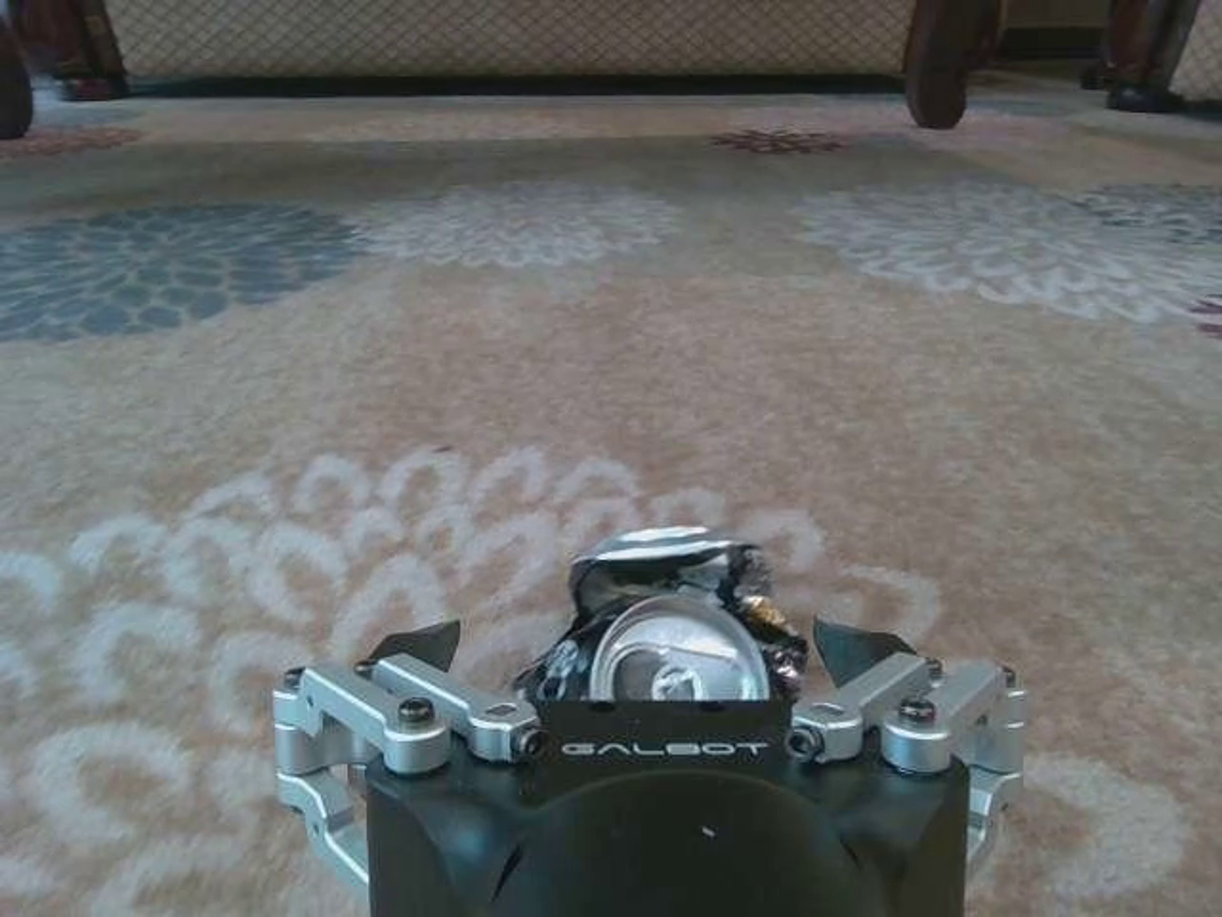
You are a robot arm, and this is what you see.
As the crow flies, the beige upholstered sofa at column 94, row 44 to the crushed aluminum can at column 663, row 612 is 183.8 cm.
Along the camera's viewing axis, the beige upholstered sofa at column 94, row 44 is 147.1 cm out.
